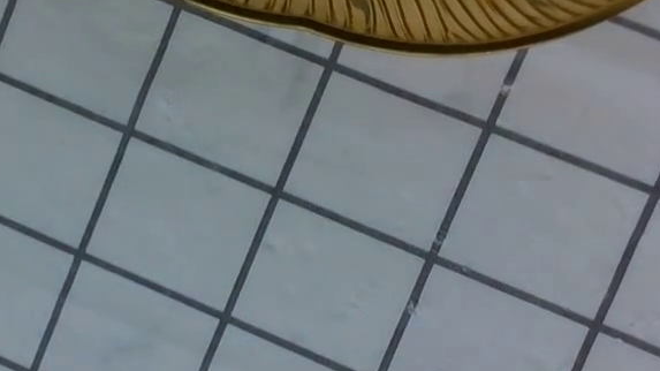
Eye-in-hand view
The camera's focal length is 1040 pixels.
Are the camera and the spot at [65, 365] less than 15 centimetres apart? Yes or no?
no

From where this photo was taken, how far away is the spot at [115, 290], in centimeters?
Close to 30.6 centimetres.

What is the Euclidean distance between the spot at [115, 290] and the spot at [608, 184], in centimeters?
Estimated: 14.4 centimetres.

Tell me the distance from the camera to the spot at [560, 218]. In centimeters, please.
About 30.2 centimetres from the camera.

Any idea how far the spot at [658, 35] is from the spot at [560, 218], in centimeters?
That's roughly 5.6 centimetres.

